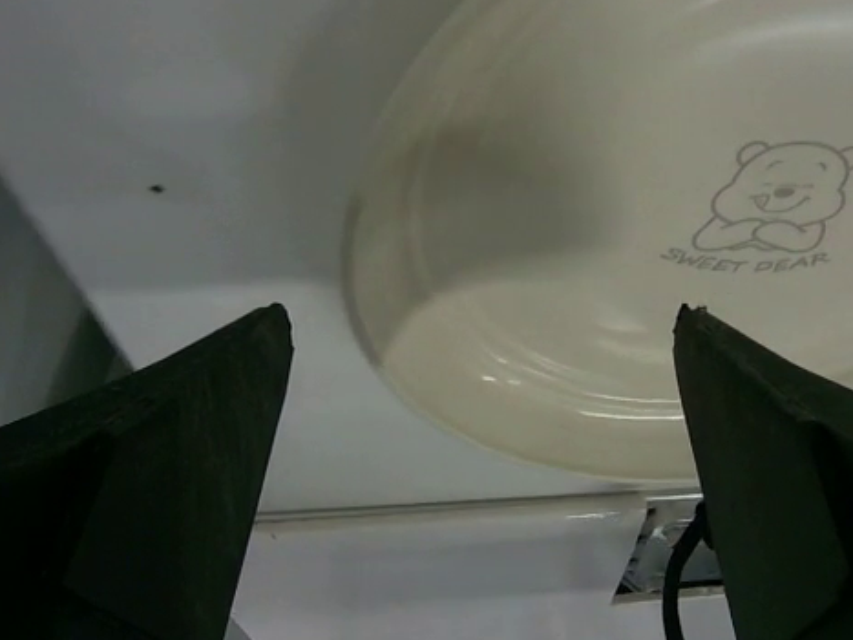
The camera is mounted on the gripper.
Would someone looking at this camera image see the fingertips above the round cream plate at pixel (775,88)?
no
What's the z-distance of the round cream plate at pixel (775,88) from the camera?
around 14.9 cm
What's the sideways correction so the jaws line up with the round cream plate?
right 6.2 cm
